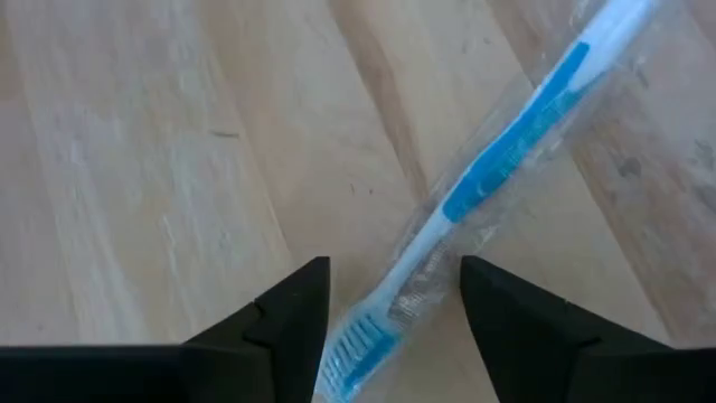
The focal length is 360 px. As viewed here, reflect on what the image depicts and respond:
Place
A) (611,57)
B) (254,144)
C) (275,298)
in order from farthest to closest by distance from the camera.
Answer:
(254,144), (611,57), (275,298)

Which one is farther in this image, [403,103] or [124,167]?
[124,167]

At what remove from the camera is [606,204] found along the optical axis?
0.098 meters

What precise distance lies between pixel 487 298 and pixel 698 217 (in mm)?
60

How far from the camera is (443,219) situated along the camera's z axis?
4.15 inches

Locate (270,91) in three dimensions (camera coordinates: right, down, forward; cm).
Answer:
(-3.1, -3.9, 12.5)

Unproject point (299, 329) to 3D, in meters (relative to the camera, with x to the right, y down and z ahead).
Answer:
(-0.012, 0.025, 0.073)

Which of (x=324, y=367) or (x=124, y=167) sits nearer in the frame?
(x=324, y=367)

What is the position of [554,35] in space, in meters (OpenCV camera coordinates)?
(0.057, -0.050, 0.105)

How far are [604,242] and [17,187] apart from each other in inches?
8.43

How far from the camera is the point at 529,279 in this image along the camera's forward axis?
100mm

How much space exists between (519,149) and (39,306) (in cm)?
18.1

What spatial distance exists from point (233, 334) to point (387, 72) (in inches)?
3.53

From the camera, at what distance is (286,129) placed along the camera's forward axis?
12.2cm

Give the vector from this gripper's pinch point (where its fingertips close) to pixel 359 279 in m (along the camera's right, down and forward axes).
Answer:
(-0.010, 0.004, 0.002)

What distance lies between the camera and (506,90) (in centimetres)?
10.7

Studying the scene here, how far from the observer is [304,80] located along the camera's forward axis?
12.2cm

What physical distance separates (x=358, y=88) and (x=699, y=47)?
0.094m

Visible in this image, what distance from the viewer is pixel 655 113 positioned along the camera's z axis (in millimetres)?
97

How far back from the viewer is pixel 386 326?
4.21 inches

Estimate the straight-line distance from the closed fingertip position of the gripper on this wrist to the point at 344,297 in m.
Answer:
0.018

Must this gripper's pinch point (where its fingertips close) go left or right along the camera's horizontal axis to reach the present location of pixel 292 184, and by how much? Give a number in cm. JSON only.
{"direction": "left", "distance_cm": 3.3}

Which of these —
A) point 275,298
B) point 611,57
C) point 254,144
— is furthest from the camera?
point 254,144

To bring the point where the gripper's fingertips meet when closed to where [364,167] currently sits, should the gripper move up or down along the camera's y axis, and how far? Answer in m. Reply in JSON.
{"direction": "up", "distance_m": 0.031}

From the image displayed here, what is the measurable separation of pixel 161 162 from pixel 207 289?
0.164 feet

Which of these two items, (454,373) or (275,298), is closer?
(275,298)

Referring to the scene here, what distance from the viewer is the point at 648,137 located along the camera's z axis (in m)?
0.097
